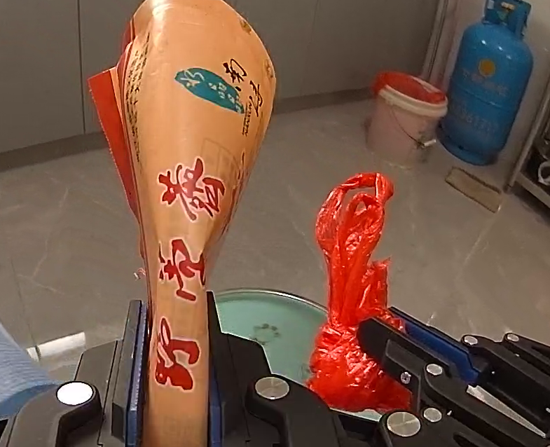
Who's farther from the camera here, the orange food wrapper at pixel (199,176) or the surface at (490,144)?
the surface at (490,144)
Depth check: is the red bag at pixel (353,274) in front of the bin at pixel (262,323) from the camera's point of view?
yes
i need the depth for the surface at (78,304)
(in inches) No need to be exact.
31 inches
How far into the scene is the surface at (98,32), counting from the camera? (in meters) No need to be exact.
0.95 meters
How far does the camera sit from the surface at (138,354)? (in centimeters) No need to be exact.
9 centimeters
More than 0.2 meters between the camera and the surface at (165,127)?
no
